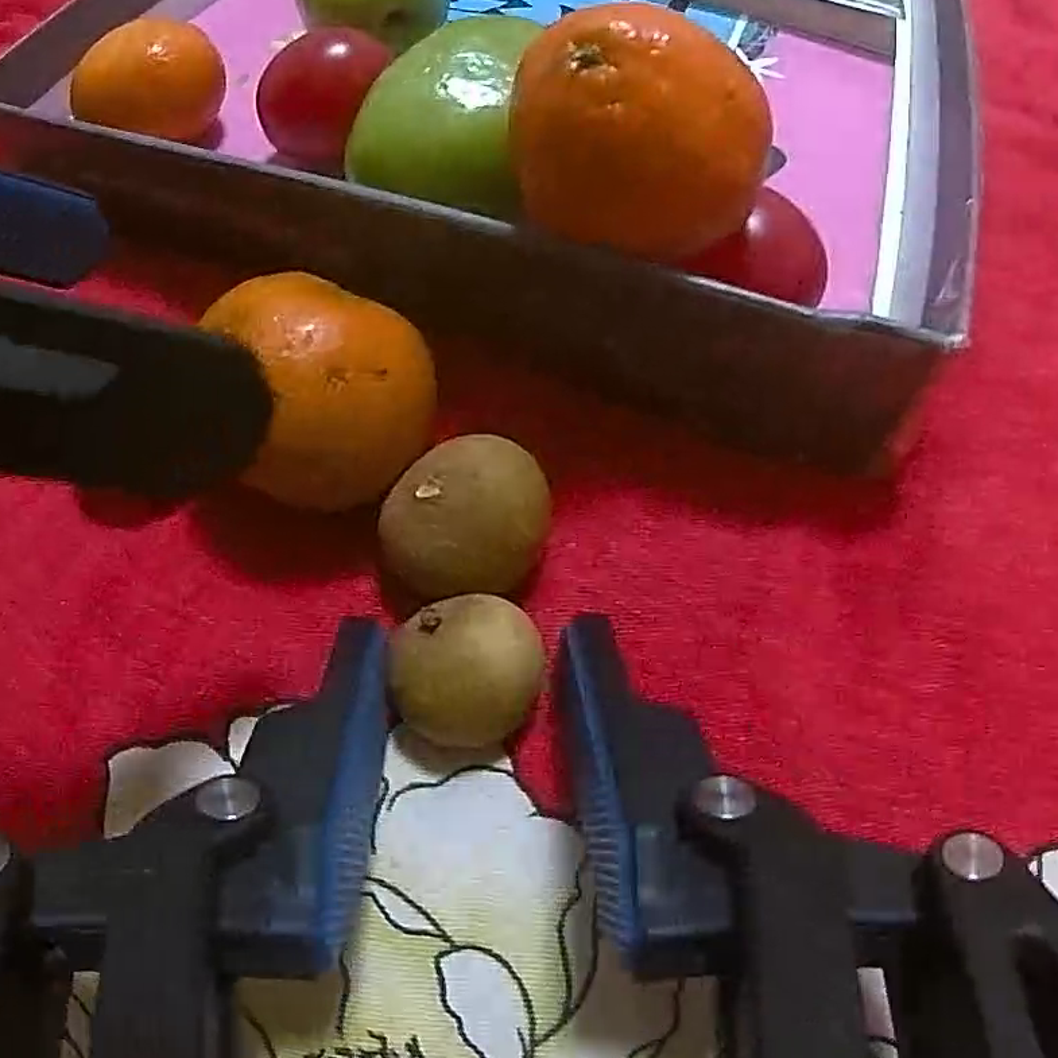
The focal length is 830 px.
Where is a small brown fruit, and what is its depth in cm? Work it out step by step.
Position in the image: (462, 654)
Opposite edges: (467, 596), (467, 748)
Apparent span = 748 − 596 = 152 px
Real span ≈ 2.2 cm
Depth = focal length × real span / apparent span = 830 × 2.2 / 152 = 12.0 cm
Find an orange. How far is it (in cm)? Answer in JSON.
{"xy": [642, 126], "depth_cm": 10.3}
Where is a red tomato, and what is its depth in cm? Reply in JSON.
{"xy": [313, 89], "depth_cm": 16.2}
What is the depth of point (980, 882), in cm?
6.1
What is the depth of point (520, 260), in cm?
12.7
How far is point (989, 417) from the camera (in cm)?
13.4
